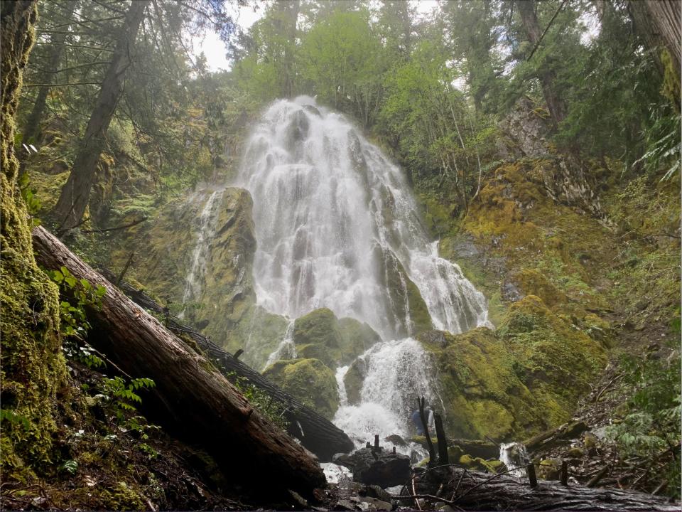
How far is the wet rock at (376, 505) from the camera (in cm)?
406.6
